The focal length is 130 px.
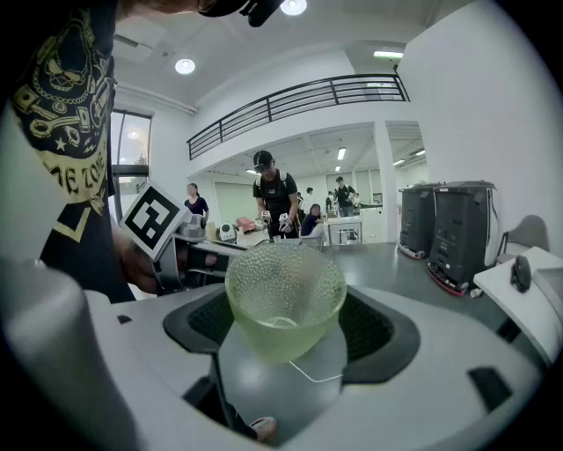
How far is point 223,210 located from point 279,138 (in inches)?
150.11

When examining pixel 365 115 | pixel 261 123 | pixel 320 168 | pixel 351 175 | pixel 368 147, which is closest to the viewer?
pixel 365 115

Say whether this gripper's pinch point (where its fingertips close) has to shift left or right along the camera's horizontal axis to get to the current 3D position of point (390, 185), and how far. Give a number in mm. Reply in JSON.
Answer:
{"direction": "right", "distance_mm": 1983}

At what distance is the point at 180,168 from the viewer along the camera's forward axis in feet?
11.061

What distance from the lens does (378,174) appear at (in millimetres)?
6034

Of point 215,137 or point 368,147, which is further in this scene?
point 368,147

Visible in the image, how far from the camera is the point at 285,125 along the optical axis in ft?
7.983

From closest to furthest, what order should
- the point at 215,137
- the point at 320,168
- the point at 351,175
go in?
the point at 215,137 < the point at 320,168 < the point at 351,175

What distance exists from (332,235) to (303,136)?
7.518 feet

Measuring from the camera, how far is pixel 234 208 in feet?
18.918

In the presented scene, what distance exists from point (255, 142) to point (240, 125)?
2.771ft

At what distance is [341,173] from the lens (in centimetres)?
627.0

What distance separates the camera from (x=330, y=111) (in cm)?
208.9

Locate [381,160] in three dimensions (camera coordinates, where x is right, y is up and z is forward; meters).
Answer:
(1.850, 1.192, 2.069)

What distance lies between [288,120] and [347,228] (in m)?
2.604

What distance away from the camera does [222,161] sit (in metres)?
3.237

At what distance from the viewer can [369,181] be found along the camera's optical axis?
20.102ft

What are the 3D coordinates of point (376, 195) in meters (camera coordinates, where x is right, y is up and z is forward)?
(5.006, 1.484, 6.353)

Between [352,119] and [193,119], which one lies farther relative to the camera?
[193,119]

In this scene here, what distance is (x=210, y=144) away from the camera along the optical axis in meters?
3.273

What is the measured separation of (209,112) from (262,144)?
97.23 inches

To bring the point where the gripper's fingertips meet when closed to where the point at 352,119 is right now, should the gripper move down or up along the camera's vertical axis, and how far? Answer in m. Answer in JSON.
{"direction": "up", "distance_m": 2.042}

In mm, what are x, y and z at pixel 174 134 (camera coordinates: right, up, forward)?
(-3386, 2738, 2928)

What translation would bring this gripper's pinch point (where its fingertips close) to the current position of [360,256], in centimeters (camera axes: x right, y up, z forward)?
(128.9, -51.7, 192.9)

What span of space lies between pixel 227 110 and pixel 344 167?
209.77 inches

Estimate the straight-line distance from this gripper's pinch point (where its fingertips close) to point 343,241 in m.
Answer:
3.043

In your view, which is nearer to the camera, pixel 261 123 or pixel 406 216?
pixel 406 216
